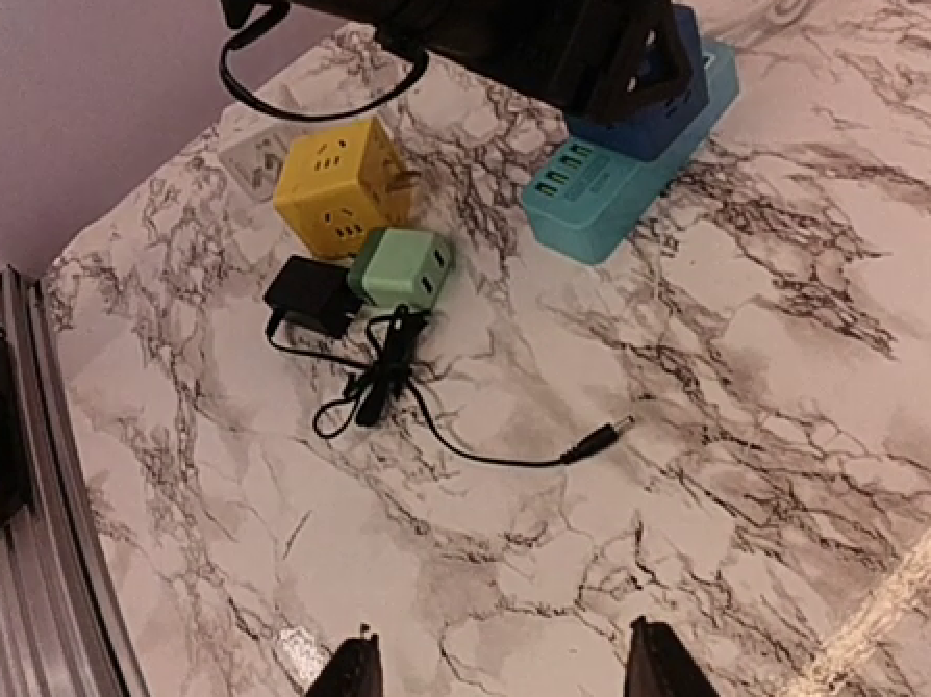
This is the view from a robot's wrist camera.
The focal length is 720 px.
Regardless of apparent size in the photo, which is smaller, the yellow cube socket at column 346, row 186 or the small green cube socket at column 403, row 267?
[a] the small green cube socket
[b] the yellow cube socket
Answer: [a] the small green cube socket
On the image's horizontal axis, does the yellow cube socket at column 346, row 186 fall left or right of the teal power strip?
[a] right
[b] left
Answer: [b] left
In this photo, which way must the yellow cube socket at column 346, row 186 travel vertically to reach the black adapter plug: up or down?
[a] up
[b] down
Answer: [b] down
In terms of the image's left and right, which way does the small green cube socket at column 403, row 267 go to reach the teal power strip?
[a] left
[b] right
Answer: [b] right
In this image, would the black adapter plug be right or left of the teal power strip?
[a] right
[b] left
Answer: [b] left
